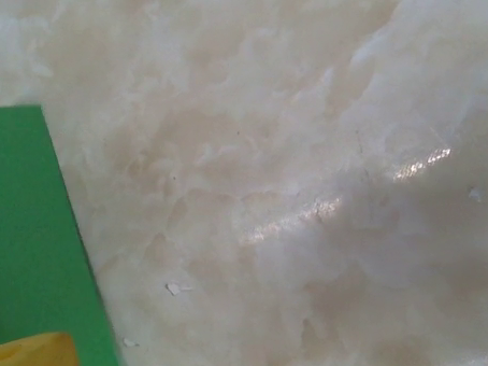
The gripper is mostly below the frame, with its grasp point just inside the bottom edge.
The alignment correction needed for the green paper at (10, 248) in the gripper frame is 14.4 cm to the left and 4.9 cm down.
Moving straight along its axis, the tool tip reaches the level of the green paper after 11.9 cm.
